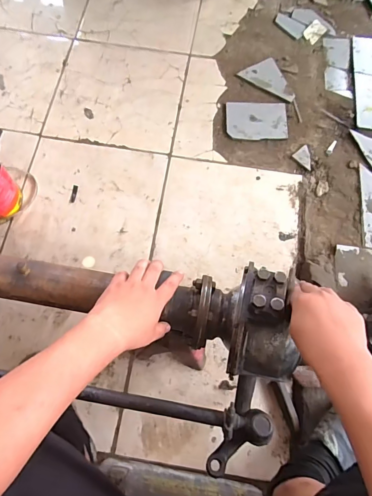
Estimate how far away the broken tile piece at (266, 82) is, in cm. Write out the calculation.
Endpoints: (238, 72), (293, 100)
Actual size ≈ 19.9 cm
Size in pixels = √((293 - 238)² + (100 - 72)²) = 62 px
Focal length ≈ 340 px
Distance from the camera = focal length · actual size / size in pixels = 340 · 19.9 / 62 = 109.1 cm
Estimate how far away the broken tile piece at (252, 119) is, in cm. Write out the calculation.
Endpoints: (225, 121), (287, 123)
Actual size ≈ 19.2 cm
Size in pixels = √((287 - 225)² + (123 - 121)²) = 62 px
Distance from the camera = focal length · actual size / size in pixels = 340 · 19.2 / 62 = 105.3 cm
